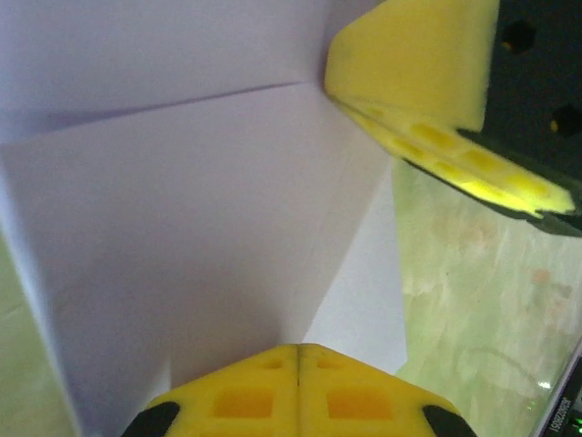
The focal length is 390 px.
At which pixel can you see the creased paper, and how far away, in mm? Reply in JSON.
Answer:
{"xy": [177, 210], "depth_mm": 73}

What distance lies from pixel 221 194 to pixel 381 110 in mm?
40

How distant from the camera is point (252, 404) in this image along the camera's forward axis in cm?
7.1

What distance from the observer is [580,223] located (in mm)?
94

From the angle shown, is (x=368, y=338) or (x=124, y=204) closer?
(x=124, y=204)

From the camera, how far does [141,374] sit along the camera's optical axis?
0.234 feet

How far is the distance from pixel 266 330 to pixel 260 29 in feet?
0.22

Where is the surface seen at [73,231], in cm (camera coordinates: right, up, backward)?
(-3.5, -0.2, -6.1)

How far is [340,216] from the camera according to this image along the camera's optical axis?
4.17 inches

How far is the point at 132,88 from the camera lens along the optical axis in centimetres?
6.6

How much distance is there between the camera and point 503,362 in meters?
0.22

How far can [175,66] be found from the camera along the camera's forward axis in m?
0.07

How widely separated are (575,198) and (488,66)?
3.2 centimetres

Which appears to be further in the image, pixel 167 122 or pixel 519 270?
pixel 519 270

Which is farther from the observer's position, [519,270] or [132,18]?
[519,270]

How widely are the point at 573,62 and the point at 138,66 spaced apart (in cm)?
7.6

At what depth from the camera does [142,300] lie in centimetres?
7.0

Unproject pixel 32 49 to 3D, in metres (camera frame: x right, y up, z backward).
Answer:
(-0.037, 0.024, -0.056)
